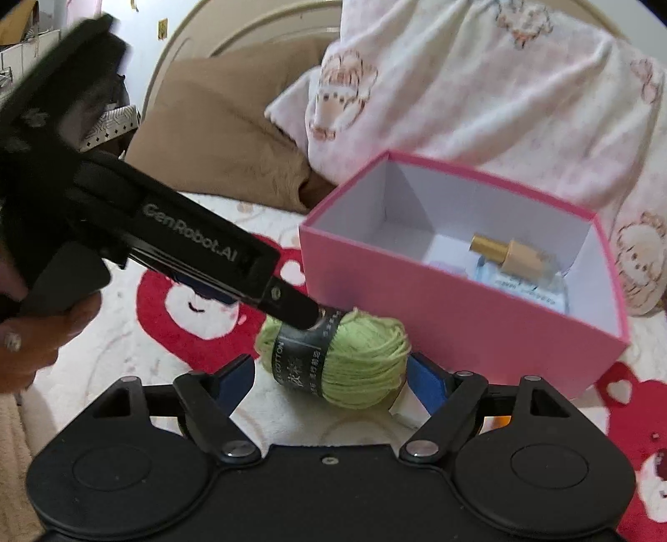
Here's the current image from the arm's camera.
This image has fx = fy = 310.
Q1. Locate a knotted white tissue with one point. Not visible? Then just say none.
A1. none

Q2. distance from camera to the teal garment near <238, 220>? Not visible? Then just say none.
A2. none

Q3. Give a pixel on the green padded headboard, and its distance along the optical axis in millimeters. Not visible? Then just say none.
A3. none

